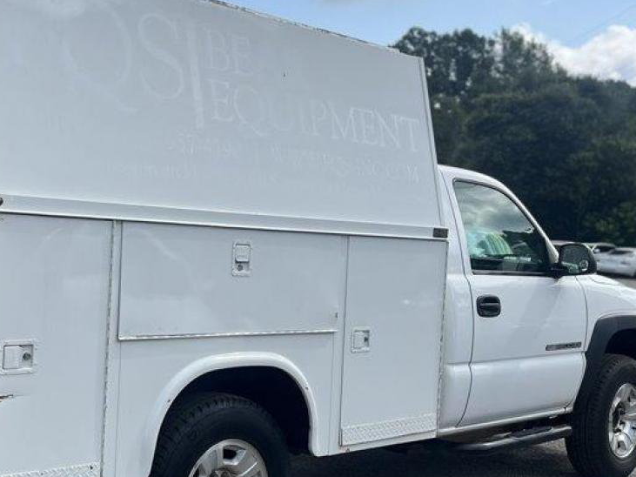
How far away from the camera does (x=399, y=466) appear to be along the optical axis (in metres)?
7.23

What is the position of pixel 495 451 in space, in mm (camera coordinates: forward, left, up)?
(6213, -1101, -1333)

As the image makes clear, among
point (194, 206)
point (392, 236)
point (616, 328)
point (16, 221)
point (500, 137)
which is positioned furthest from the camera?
point (500, 137)

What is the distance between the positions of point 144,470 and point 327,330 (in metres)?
1.25

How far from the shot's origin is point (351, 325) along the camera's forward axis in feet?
16.5

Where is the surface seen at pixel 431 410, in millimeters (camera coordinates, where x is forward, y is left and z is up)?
(5560, -630, -969)

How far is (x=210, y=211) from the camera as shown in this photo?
4355 mm

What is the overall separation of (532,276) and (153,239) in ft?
10.3

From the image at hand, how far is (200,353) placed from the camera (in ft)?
14.1

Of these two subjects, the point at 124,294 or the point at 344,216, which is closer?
the point at 124,294

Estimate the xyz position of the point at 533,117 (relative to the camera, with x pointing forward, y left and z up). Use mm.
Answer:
(57866, -12237, 6862)

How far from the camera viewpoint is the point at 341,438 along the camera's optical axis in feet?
16.4

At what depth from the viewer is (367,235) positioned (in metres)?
5.14

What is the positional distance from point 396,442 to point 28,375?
7.75 feet

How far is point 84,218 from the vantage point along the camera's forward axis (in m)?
3.85

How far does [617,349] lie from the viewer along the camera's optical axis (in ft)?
24.7

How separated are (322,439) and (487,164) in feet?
181

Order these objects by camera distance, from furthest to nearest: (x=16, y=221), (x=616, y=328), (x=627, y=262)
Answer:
(x=627, y=262) > (x=616, y=328) > (x=16, y=221)

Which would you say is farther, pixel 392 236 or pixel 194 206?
pixel 392 236

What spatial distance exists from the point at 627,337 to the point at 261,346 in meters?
3.91

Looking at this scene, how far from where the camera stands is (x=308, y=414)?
4820mm

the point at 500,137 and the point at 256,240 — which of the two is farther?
the point at 500,137

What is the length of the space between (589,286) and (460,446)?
1.66 metres
